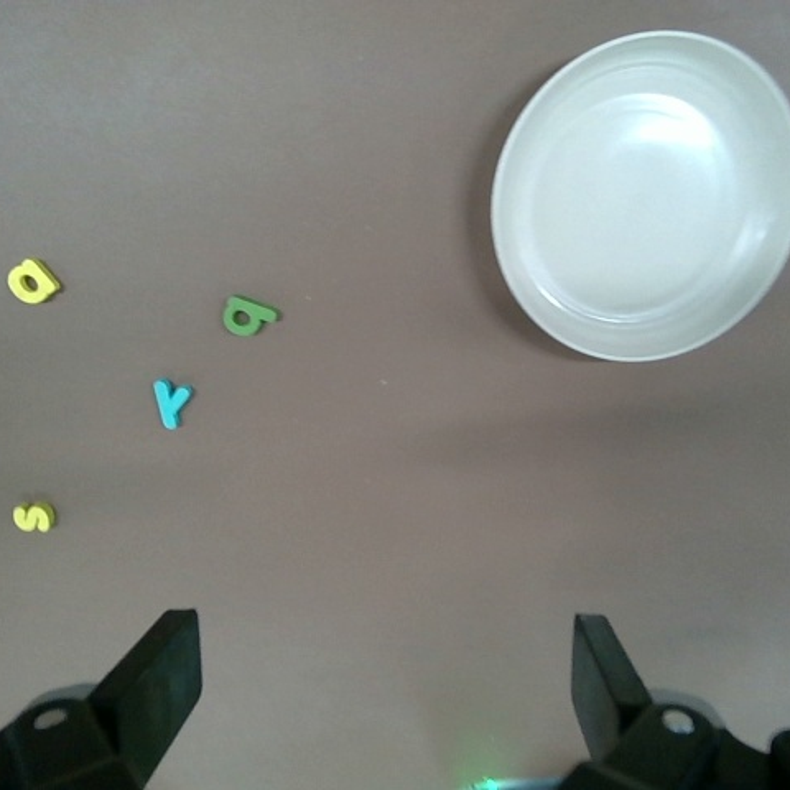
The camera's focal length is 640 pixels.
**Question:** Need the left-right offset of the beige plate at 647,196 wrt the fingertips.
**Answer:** Right 152 mm.

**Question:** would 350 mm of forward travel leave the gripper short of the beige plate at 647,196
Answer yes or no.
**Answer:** No.

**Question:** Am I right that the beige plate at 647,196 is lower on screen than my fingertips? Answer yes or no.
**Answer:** No.

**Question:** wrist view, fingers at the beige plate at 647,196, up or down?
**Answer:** Up.

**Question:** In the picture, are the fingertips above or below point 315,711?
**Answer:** Above.

